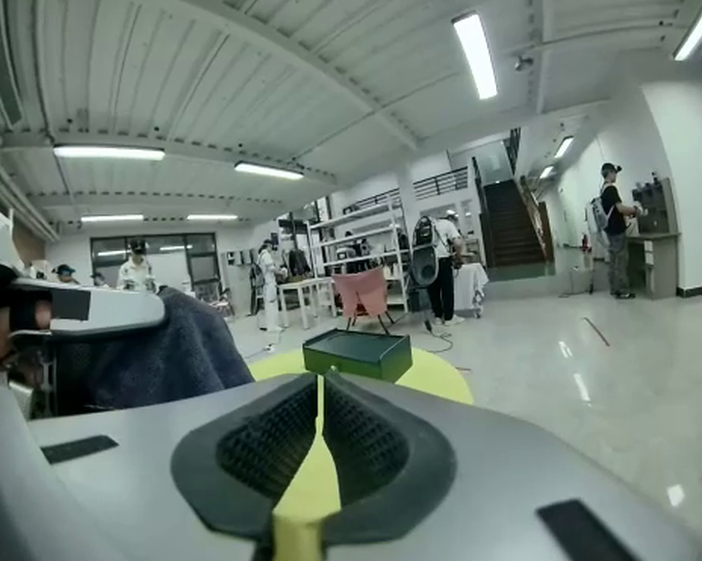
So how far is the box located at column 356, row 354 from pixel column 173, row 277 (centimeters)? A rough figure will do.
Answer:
About 570 centimeters apart.
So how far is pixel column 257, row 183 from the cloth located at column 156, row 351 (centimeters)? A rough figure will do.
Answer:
About 478 centimeters apart.
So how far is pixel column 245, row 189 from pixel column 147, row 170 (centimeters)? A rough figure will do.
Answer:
About 201 centimeters apart.
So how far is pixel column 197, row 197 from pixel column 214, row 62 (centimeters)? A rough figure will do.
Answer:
About 346 centimeters apart.
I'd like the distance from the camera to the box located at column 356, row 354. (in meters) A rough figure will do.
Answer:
It's 0.52 meters away.
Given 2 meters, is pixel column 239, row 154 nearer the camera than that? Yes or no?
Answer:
no
